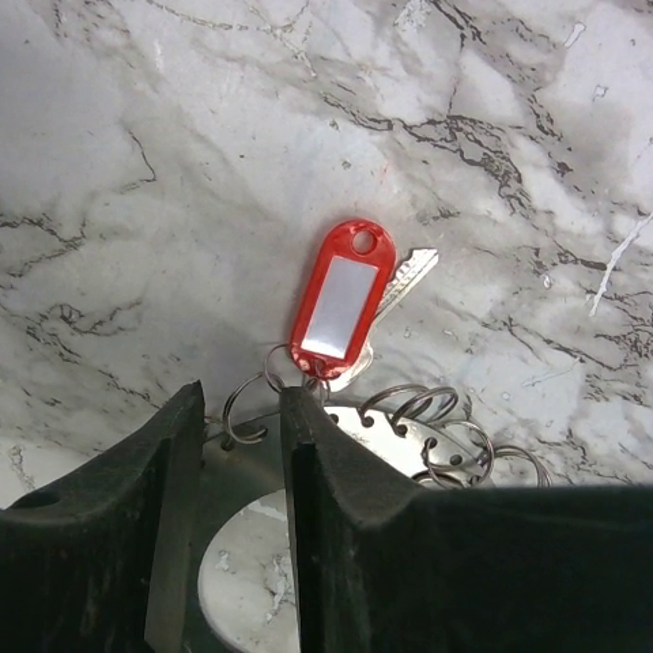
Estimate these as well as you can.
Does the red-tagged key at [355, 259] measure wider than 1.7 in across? no
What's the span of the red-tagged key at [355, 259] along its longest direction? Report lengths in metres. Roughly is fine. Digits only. 0.05
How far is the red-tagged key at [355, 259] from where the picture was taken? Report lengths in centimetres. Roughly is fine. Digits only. 15
